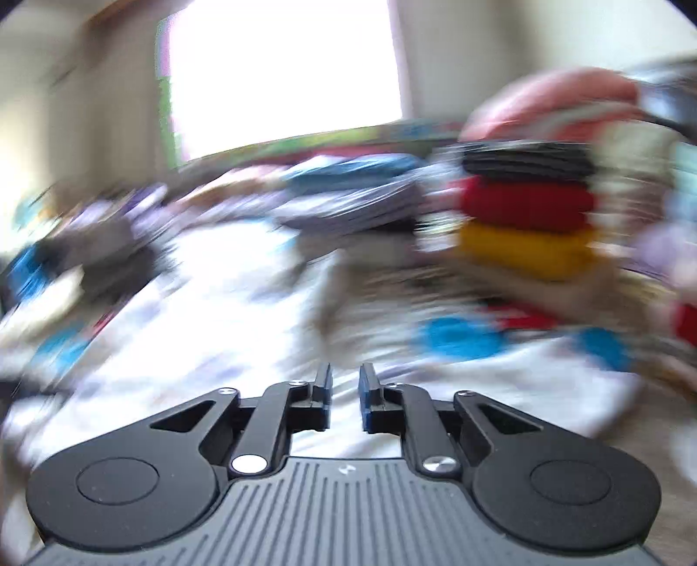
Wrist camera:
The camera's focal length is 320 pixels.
distance the spot at <615, 314> and the spot at <279, 79>
Measure in cm. No need to be exact. Digits only.
Answer:
201
Taking depth into account, what's the distance between the spot at <499, 177> and the spot at <444, 369> in cm? No need to be exact. Digits only.
Answer:
24
Depth to the spot at <279, 79>, please. Measure in cm. No need to be exact. Digits only.
Answer:
161
How far is the spot at <269, 146> to the spot at <522, 78> in cm? No need to be exact. Digits only.
Answer:
155
What's the difference between how far the spot at <269, 146> is and how far the spot at <615, 314> is from the camera in cm? No need to be exact. Digits only.
Answer:
138
What's the camera depth reading for the spot at <444, 369> in cm? No need to be exact. Digits only.
Answer:
24
